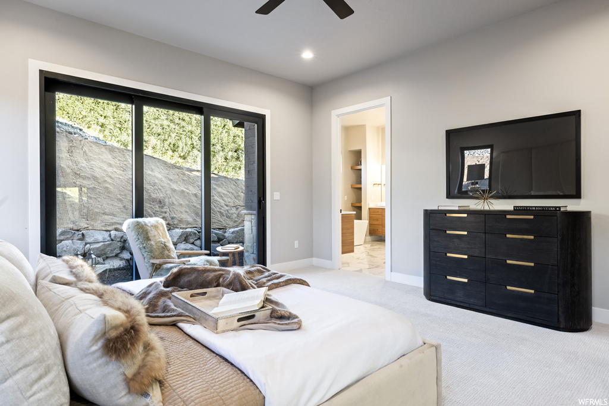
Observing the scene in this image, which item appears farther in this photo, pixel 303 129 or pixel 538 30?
pixel 303 129

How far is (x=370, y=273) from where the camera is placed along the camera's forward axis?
492cm

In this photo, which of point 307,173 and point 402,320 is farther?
point 307,173

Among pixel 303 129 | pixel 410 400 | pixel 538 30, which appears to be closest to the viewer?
pixel 410 400

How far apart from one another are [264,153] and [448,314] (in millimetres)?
3087

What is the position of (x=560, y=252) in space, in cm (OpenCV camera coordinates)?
(203, 39, 270)

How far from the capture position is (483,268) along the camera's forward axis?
3.14m

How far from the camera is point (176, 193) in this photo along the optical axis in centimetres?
404

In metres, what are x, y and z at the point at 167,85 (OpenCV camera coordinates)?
(-1.58, -1.35, 3.93)

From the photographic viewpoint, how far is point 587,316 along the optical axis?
267 cm

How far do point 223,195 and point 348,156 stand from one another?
192 inches

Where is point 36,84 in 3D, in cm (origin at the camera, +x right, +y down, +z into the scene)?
(-241, -107, 308)

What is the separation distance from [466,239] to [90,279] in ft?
10.0

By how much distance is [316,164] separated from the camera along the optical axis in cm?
540

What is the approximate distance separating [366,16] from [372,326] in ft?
9.95

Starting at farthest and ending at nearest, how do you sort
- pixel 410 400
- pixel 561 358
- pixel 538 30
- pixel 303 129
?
pixel 303 129, pixel 538 30, pixel 561 358, pixel 410 400

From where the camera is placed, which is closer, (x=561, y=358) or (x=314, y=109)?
(x=561, y=358)

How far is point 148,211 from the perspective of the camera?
3.81 meters

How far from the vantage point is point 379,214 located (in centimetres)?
831

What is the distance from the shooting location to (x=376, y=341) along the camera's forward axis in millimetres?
1385

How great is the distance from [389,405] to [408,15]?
3.35 metres

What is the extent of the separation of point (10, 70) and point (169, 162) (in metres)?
1.56

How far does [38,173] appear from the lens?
121 inches
